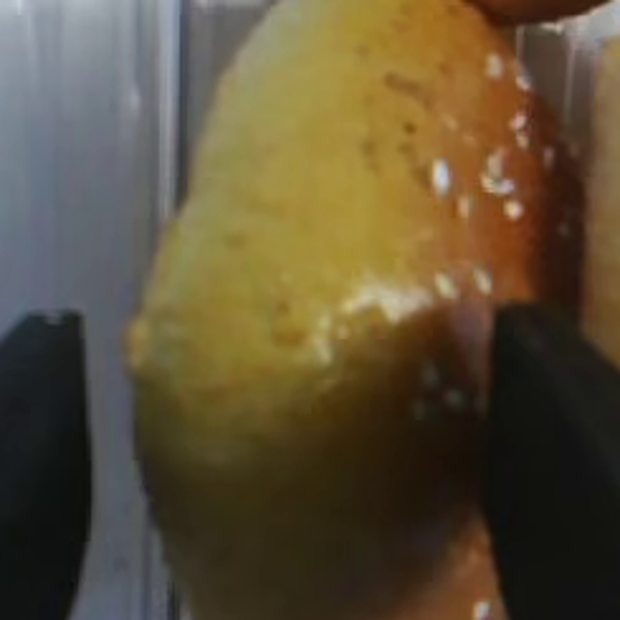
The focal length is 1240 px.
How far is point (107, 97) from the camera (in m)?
0.17
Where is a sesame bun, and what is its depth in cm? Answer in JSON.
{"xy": [385, 191], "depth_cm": 11.8}
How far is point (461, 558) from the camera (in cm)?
12.2
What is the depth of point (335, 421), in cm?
11.2
